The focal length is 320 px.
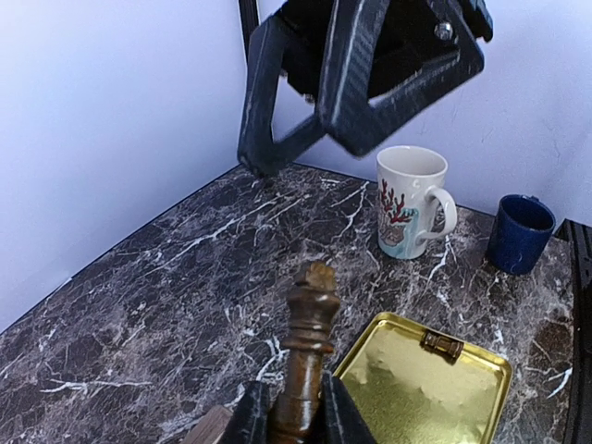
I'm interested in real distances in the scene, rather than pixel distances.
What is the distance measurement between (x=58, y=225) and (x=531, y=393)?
71.0 cm

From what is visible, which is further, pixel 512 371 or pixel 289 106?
pixel 289 106

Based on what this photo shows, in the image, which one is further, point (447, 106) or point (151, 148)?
point (151, 148)

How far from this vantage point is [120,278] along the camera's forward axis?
45.1 cm

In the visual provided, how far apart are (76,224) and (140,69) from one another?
0.985ft

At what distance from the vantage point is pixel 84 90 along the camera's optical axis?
0.42 meters

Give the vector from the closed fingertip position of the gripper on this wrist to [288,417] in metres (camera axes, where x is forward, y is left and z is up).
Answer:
(-0.021, 0.002, 0.004)

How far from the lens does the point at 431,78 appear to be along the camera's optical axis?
3.57 inches

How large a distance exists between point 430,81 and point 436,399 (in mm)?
295

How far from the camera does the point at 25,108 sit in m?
0.35

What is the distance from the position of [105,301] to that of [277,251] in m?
0.27

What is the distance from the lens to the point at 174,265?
0.47 m

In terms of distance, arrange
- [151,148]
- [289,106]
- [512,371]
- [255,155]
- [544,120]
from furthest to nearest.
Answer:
[289,106] > [151,148] > [544,120] > [512,371] > [255,155]

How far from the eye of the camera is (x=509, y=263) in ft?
1.20

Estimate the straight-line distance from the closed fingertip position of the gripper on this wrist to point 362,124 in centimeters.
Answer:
8.3

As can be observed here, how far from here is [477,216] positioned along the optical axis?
0.49m

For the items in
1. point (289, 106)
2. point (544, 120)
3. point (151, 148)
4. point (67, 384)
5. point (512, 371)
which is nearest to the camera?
point (512, 371)

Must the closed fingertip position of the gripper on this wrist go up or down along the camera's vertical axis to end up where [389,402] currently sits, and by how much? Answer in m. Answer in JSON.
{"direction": "down", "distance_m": 0.122}

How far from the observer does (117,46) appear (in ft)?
1.43

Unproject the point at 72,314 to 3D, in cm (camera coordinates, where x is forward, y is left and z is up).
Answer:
(39.2, 32.7, -13.8)

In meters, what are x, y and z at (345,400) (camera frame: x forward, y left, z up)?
(0.074, -0.015, -0.047)

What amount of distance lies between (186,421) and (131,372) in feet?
0.32

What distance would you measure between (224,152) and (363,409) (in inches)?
24.38

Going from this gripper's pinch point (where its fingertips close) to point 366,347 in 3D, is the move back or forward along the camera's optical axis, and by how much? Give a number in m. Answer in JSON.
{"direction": "forward", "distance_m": 0.231}

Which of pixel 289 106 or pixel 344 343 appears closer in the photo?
pixel 344 343

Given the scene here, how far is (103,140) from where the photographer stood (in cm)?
47.7

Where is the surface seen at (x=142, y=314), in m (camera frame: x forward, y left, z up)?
(0.389, 0.197, -0.124)
